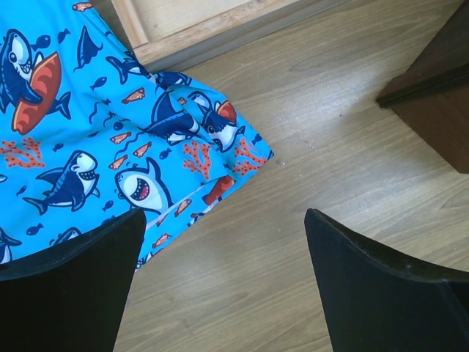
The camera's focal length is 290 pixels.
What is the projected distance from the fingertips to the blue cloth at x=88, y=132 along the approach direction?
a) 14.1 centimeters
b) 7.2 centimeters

a

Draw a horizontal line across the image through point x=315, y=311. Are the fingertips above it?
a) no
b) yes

b

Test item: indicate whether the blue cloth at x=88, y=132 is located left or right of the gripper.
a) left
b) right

a

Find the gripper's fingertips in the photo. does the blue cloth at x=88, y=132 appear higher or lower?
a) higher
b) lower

a

